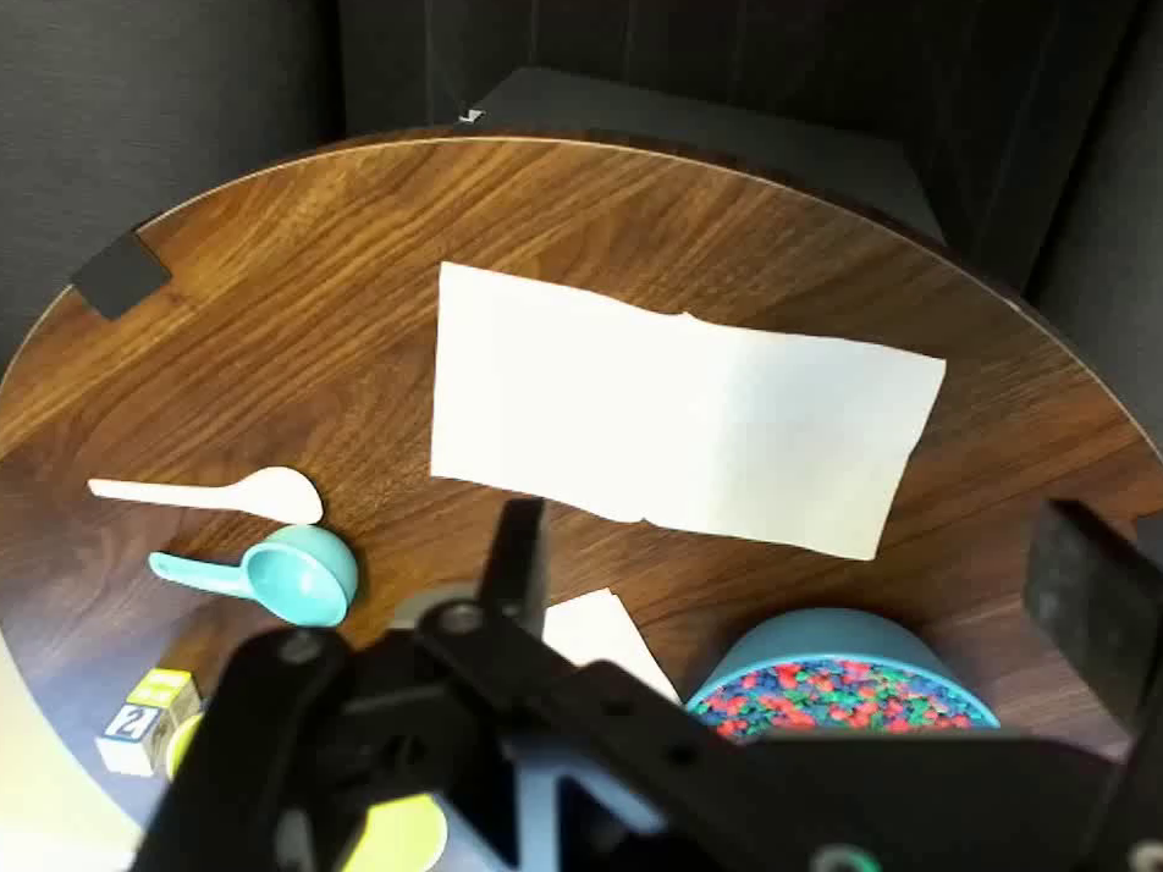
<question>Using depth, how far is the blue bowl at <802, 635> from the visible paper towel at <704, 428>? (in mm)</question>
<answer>around 114mm</answer>
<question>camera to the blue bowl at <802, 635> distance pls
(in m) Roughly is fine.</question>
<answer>around 0.44m</answer>
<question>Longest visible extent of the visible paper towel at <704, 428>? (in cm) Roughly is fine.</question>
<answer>around 23cm</answer>
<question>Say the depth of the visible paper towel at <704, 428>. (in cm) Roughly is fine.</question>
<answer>around 43cm</answer>
